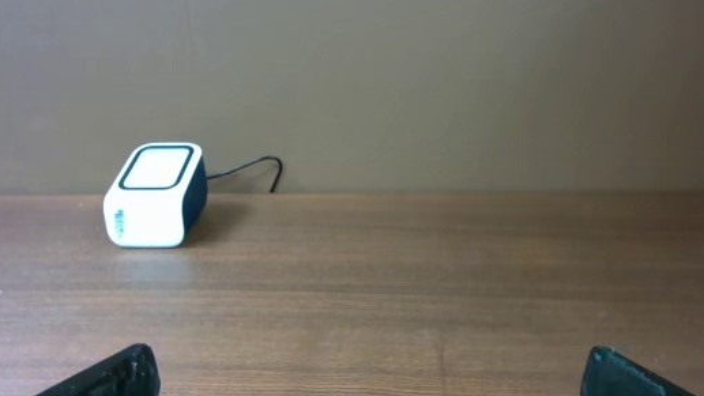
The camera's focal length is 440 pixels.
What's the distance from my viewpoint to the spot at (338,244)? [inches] 20.1
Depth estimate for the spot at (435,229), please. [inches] 21.3
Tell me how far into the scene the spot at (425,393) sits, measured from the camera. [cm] 31.5
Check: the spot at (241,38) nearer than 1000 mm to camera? yep
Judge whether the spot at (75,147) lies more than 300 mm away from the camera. yep
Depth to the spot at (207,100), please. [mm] 609
